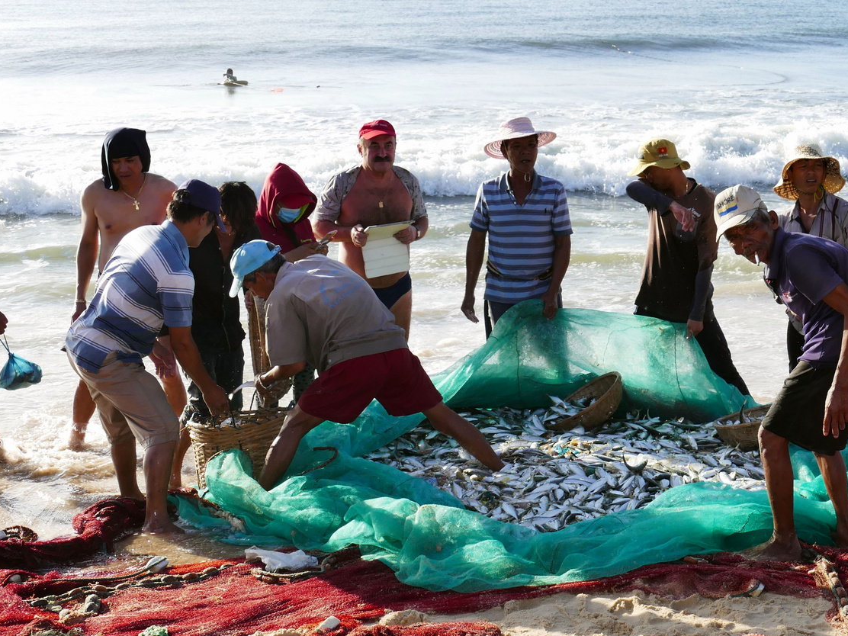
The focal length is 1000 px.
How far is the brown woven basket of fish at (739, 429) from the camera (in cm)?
591.0
